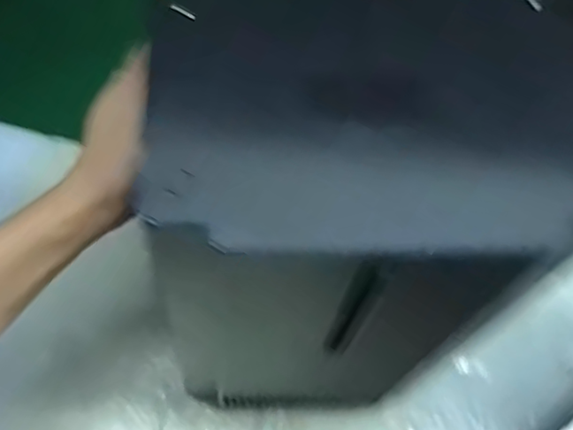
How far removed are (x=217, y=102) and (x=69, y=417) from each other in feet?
1.245

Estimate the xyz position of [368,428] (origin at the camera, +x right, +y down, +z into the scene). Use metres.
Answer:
(0.064, 0.182, 0.563)

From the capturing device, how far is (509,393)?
59.2cm

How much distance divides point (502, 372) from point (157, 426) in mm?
304

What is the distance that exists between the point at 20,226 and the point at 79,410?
10.20 inches

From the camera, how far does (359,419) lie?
1.850ft

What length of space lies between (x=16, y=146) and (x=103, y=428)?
0.310m

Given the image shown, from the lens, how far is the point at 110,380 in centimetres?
55.2

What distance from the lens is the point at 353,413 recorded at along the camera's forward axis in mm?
564

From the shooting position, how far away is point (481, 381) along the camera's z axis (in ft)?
1.941

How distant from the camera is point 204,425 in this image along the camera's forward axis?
549mm

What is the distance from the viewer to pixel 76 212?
35.0 centimetres

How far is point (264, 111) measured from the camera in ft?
0.932

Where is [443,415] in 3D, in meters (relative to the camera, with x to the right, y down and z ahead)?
(0.128, 0.171, 0.578)

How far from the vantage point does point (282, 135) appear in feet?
0.910

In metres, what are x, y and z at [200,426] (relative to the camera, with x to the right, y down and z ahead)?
(-0.078, 0.184, 0.549)
